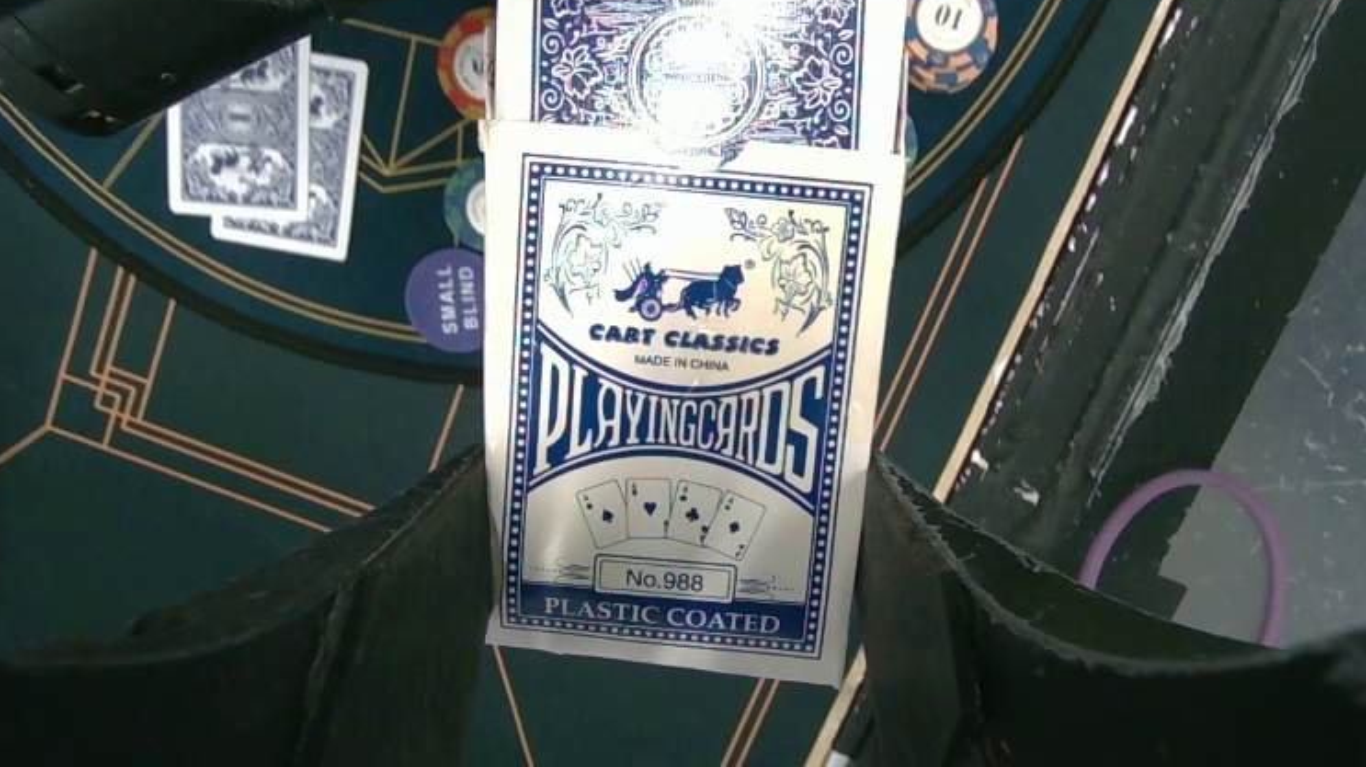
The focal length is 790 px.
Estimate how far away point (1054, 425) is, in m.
0.378
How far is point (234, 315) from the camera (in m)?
0.363
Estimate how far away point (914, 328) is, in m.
0.371
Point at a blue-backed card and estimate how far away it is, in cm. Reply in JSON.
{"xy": [703, 2], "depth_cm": 11.5}
